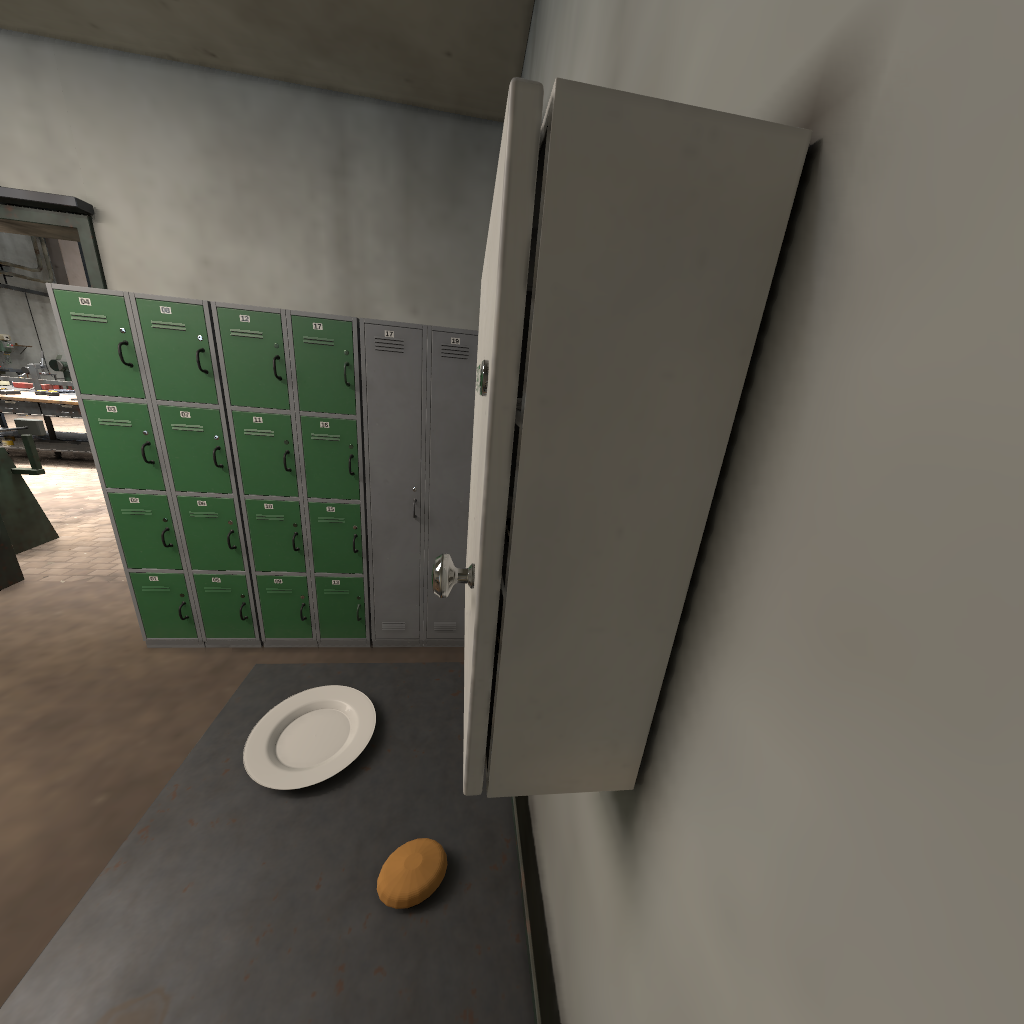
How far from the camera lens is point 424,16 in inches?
53.31

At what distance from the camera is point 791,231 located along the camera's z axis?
20.0 cm

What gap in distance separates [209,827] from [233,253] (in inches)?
95.56

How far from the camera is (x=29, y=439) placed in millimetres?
2812

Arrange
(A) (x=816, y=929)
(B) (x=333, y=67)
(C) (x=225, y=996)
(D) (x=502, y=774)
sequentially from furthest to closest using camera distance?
(B) (x=333, y=67) → (C) (x=225, y=996) → (D) (x=502, y=774) → (A) (x=816, y=929)

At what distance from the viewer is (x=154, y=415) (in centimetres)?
172.5

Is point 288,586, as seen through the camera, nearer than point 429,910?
No

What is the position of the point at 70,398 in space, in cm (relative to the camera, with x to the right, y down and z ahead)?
(-585.5, -150.5, 498.0)

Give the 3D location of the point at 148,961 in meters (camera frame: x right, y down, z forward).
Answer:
(-0.517, 0.639, 0.534)

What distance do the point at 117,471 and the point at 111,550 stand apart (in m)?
1.991

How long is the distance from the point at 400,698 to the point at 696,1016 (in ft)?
2.896

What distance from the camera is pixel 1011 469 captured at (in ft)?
0.380

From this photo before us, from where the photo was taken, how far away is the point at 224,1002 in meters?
0.506

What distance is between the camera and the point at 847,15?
0.175m

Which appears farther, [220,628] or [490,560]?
[220,628]

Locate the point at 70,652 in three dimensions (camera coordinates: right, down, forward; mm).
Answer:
(-2390, 761, 2033)

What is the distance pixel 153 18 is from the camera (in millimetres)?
1465

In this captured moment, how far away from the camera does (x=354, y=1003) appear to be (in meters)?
0.515

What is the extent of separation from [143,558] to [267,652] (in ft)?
2.575

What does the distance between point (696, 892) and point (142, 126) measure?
3104 millimetres

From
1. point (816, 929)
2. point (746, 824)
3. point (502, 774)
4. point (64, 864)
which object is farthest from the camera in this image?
point (64, 864)

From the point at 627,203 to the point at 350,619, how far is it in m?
2.365

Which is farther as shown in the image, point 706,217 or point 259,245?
point 259,245
